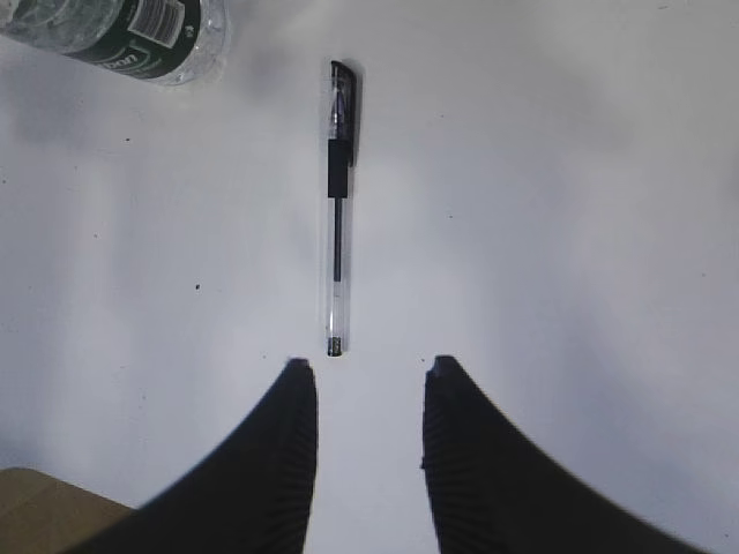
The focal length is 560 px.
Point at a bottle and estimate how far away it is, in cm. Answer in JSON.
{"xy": [157, 40], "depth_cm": 26.2}
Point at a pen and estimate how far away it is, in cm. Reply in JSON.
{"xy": [342, 77], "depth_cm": 28.6}
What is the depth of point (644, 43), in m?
0.252
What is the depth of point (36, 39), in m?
0.225
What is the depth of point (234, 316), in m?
0.323
